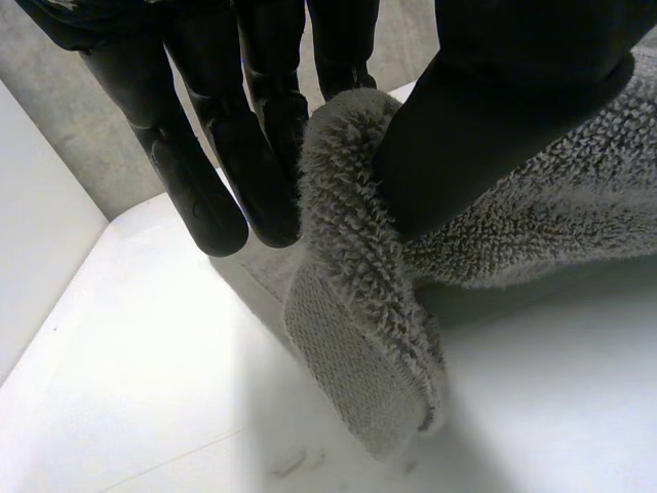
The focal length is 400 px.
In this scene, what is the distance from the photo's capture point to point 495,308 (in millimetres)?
210

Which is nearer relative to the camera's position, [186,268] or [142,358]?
[142,358]

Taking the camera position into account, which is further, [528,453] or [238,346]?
[238,346]

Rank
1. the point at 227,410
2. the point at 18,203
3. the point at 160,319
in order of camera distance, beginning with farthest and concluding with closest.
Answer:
the point at 18,203
the point at 160,319
the point at 227,410

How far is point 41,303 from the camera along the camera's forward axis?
17.22 inches

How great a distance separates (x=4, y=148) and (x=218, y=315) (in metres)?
0.415

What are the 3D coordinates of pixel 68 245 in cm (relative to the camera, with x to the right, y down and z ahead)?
(-34.6, -0.5, 52.9)

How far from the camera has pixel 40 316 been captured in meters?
0.427

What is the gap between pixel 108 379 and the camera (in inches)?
11.40

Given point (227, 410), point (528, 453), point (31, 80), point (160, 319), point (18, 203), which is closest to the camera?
point (528, 453)

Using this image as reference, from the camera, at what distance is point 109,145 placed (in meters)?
0.630

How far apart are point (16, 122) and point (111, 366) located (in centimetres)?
44.0

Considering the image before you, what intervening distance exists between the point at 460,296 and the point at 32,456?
11.13 inches

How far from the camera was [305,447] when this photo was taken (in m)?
0.184

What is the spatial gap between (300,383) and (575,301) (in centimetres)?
14.5

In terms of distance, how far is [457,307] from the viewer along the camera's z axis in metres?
0.220

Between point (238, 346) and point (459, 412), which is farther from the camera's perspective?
point (238, 346)

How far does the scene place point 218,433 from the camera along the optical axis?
20.8 cm

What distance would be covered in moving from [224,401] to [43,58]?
1.951ft

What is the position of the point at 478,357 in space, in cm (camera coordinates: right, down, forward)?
(7.0, 5.1, 18.9)

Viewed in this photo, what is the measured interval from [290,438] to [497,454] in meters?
0.092

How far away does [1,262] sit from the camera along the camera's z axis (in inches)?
16.28

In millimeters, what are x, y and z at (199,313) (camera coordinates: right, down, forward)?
(-102, 50, 315)
